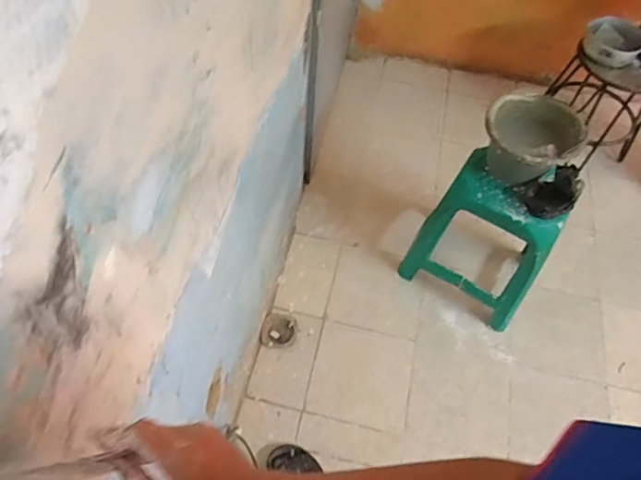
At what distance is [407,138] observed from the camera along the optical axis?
2.173 meters

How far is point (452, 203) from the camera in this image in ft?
4.944

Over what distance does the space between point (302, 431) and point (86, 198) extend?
119.0cm

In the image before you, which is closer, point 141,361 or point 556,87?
point 141,361

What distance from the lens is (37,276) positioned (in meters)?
0.420

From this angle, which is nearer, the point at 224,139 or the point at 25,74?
the point at 25,74

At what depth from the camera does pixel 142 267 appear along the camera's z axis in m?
0.632

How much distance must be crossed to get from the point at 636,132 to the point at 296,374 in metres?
1.731

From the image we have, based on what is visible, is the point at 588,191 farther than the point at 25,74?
Yes

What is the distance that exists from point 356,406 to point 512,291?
1.900 feet

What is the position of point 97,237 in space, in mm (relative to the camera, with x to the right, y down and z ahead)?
(-213, -2, 497)

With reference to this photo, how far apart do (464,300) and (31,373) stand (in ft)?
4.653

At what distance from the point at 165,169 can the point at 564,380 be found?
144.9 centimetres

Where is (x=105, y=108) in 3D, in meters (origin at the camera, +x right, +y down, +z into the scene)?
(-0.192, -0.118, 0.466)

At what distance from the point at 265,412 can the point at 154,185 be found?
1038mm

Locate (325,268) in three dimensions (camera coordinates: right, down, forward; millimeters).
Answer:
(17, 97, 1785)

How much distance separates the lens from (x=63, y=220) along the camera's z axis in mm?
435

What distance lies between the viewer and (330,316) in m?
1.683

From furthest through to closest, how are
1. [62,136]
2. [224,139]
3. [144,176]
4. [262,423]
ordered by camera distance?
[262,423] > [224,139] > [144,176] > [62,136]

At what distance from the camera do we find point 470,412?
152.4 centimetres

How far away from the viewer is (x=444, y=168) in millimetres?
2134

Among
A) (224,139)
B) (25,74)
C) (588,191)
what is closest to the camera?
(25,74)

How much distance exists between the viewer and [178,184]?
0.682 metres
